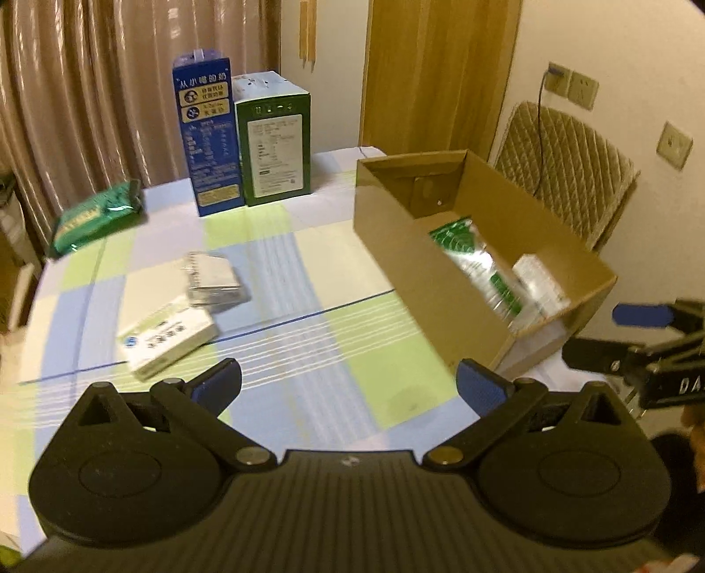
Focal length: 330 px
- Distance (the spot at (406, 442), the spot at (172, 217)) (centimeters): 54.2
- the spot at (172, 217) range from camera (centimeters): 54.8
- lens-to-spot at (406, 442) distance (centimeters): 30.2
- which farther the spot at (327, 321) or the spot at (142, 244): spot at (142, 244)
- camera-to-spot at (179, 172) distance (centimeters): 136.5
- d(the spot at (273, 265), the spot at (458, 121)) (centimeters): 72.0
